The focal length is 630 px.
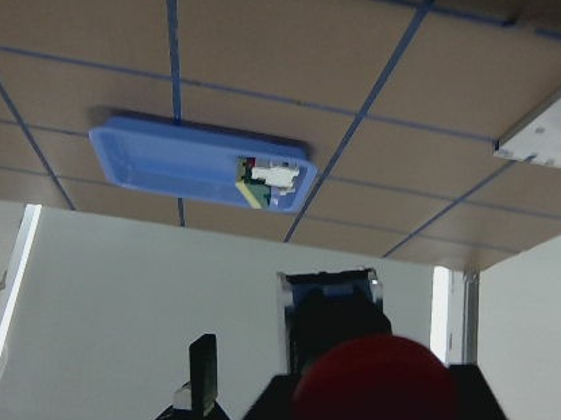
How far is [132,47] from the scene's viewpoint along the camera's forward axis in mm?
721

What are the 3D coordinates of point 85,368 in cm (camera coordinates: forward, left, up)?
(243.6, 72.5, -59.0)

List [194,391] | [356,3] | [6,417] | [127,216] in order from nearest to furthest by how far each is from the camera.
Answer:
[194,391]
[356,3]
[127,216]
[6,417]

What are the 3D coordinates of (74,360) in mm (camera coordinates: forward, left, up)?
(2439, 766, -561)

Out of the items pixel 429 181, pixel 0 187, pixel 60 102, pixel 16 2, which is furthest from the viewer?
pixel 0 187

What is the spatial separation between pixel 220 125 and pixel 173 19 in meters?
0.257

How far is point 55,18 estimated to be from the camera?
68.0 cm

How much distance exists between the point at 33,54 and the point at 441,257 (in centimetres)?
100.4

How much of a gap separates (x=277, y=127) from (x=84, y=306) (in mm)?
1841

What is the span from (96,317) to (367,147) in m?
1.853

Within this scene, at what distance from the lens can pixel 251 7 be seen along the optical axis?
2.013ft

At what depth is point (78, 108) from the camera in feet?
2.963

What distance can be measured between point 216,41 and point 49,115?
375 mm

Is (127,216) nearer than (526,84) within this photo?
No

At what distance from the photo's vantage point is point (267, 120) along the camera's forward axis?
0.855 meters

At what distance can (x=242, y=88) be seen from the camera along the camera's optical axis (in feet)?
2.555

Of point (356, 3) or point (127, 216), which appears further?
point (127, 216)

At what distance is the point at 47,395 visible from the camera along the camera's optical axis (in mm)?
2402

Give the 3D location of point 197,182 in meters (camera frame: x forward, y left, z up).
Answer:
(1.126, 0.147, 0.050)

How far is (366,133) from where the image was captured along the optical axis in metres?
0.856

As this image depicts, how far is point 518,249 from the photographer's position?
130.9 centimetres

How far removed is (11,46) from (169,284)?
1.847 meters

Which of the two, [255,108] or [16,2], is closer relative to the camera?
[16,2]
